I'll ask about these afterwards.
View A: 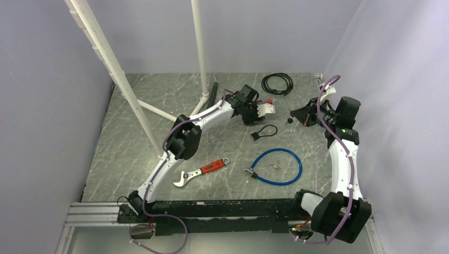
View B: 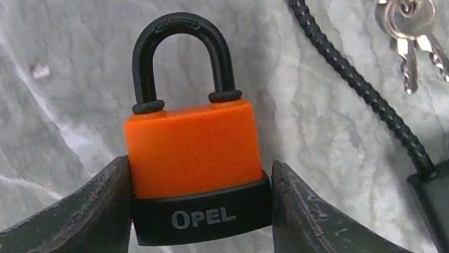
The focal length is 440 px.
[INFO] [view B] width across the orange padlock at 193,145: 40 mm
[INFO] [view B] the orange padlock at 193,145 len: 71 mm
